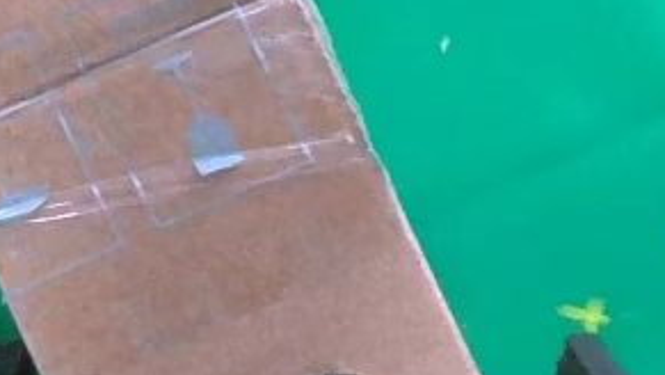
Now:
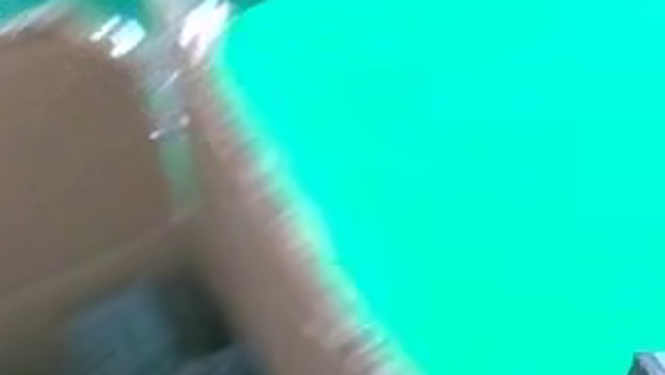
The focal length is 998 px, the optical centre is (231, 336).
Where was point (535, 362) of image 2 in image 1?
hidden
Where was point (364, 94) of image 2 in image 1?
out of view
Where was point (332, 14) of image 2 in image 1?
out of view
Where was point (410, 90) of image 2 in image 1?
out of view
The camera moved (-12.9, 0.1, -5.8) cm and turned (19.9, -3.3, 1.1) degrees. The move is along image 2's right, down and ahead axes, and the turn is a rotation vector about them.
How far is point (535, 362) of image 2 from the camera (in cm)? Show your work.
Same point in image 1: hidden, so can't triangulate
Depth ≈ 37.0 cm
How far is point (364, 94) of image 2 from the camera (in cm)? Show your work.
Same point in image 1: out of view, so can't triangulate
Depth ≈ 39.7 cm
